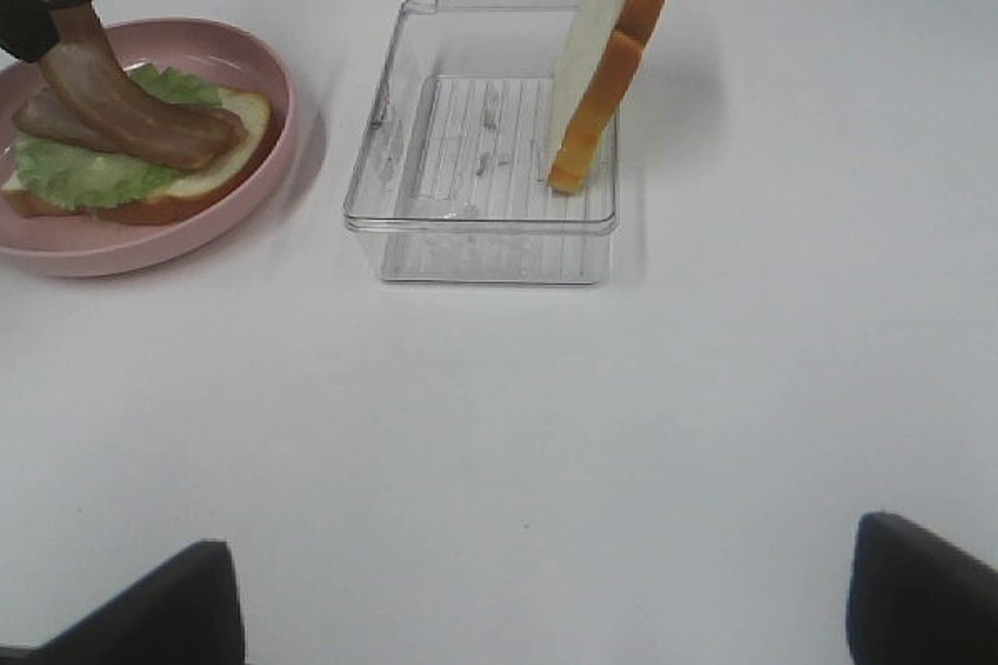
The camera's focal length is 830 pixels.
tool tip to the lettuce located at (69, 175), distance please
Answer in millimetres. About 428 millimetres.
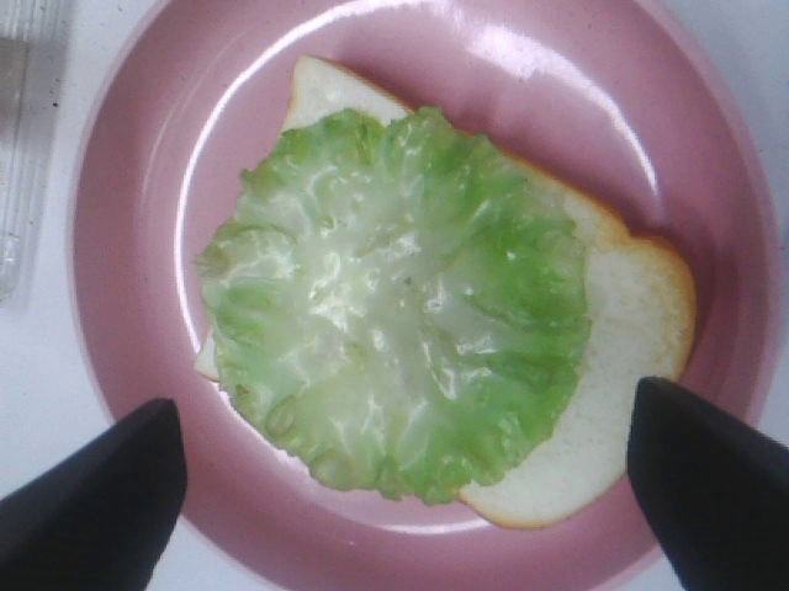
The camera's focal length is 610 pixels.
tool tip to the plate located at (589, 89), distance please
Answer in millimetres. About 109 millimetres.
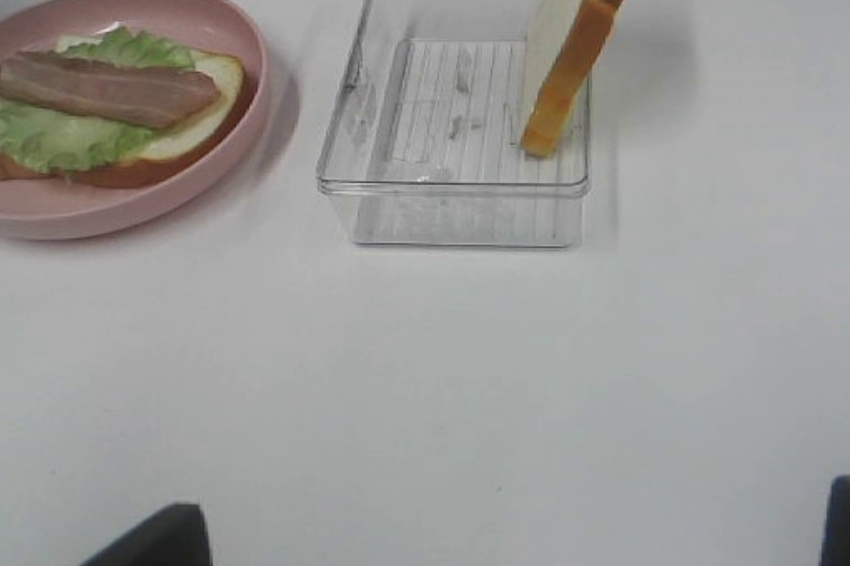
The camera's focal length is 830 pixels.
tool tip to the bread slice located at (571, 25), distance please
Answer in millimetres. About 323 millimetres.
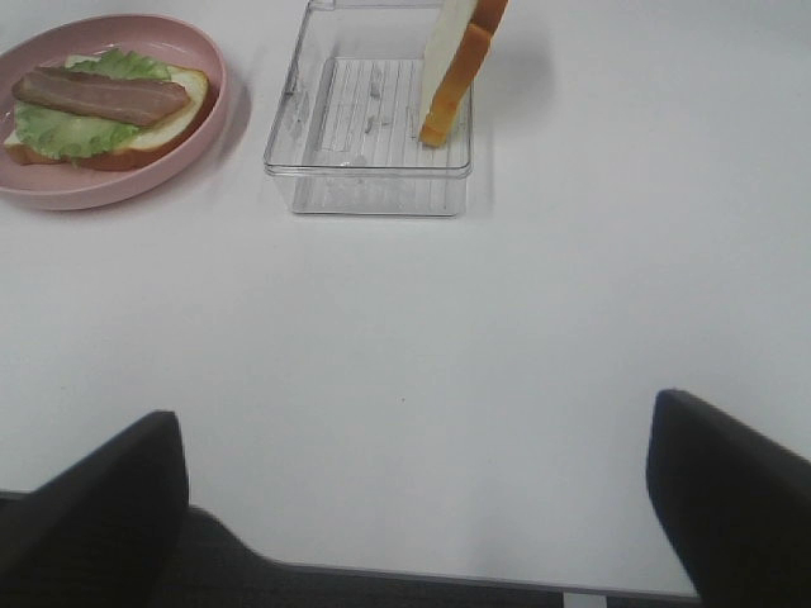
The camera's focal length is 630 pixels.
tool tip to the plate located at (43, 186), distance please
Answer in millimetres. About 427 millimetres.
